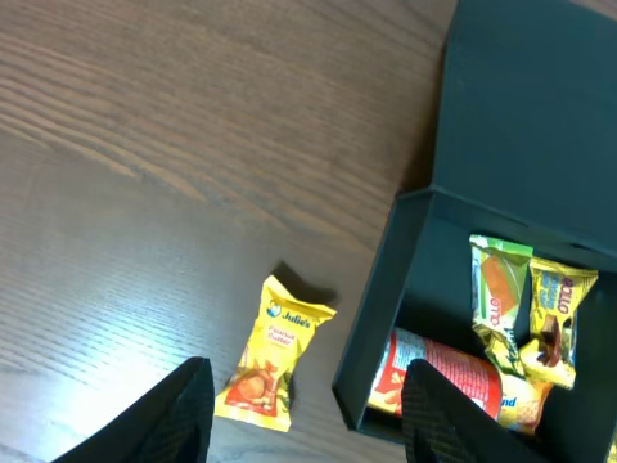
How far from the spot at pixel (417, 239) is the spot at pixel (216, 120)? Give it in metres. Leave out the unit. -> 0.199
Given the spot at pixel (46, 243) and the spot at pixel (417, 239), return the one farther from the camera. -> spot at pixel (46, 243)
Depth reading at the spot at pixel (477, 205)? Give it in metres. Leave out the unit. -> 0.300
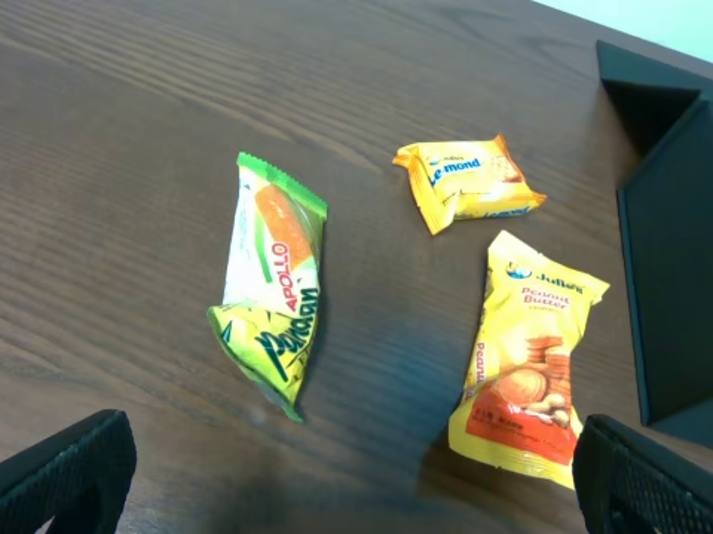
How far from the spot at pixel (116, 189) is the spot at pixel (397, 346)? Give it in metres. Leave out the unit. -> 0.170
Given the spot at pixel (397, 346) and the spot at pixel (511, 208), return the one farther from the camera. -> spot at pixel (511, 208)
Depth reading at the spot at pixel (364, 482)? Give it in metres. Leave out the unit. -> 0.196
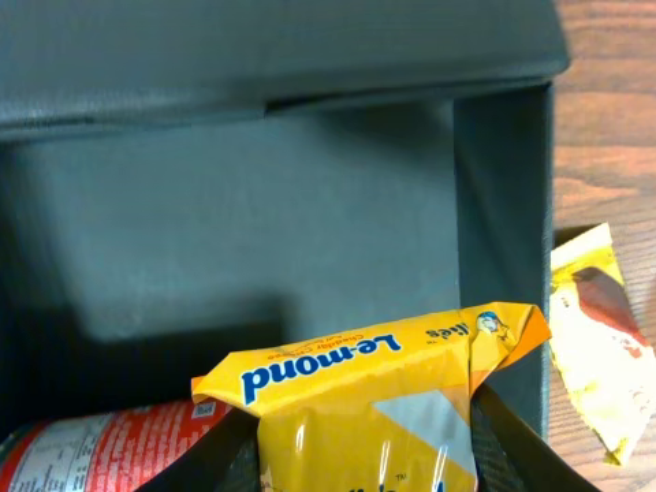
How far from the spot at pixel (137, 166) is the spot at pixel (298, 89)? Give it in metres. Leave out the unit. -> 0.106
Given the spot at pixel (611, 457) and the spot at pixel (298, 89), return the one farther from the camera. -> spot at pixel (611, 457)
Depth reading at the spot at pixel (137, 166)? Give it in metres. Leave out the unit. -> 0.183
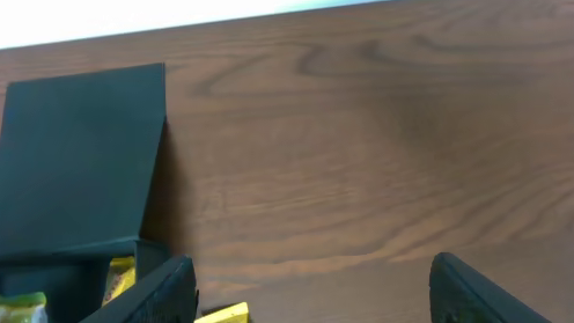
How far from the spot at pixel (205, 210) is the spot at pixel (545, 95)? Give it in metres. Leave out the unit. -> 0.457
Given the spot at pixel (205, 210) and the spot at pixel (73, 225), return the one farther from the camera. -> spot at pixel (205, 210)
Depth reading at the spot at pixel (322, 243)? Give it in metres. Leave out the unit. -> 0.422
